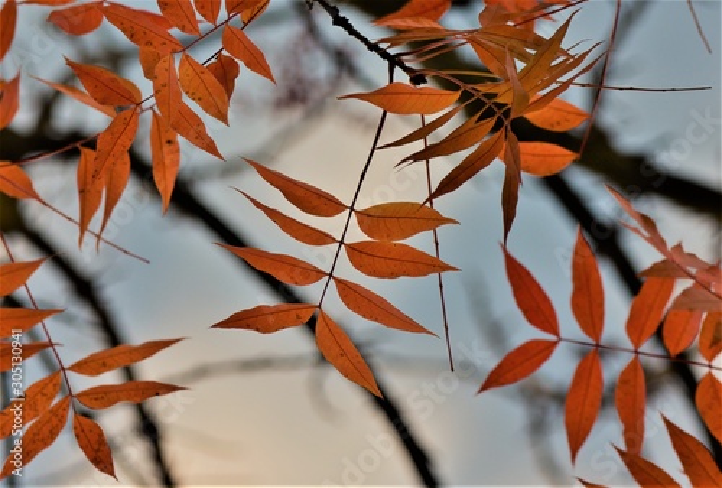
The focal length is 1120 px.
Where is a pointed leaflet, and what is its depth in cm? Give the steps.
Position in the image: (409, 98)
Edge pixels: (340, 97), (457, 98)
Apparent size = √((457 − 340)² + (98 − 97)²) = 117 px
Real size ≈ 5.7 cm
Distance from the camera = focal length × real size ÷ apparent size = 1120 × 5.7 ÷ 117 = 54.6 cm
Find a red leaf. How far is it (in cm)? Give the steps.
Position in the image: (584, 400)
Edge pixels: (572, 462), (594, 350)
Apparent size = √((594 − 572)² + (462 − 350)²) = 114 px
Real size ≈ 6.8 cm
Distance from the camera = focal length × real size ÷ apparent size = 1120 × 6.8 ÷ 114 = 66.8 cm
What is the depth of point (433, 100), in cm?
55.0
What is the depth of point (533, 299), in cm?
68.2
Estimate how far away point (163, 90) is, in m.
0.556
